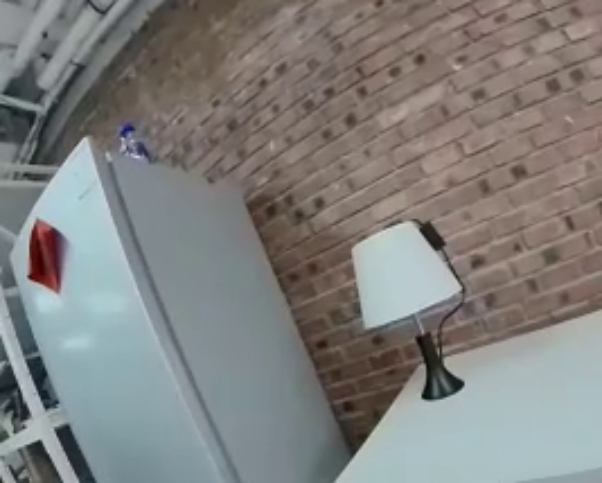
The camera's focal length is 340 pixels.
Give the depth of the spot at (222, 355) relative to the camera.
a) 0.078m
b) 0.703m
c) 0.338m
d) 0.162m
b) 0.703m
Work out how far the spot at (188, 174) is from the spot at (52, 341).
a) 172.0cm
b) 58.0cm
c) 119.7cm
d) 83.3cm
b) 58.0cm
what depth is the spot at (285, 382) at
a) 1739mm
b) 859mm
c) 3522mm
b) 859mm
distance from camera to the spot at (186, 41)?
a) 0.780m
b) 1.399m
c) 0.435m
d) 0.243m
b) 1.399m
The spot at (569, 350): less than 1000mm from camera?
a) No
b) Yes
b) Yes
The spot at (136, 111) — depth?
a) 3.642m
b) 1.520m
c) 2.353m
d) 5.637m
b) 1.520m
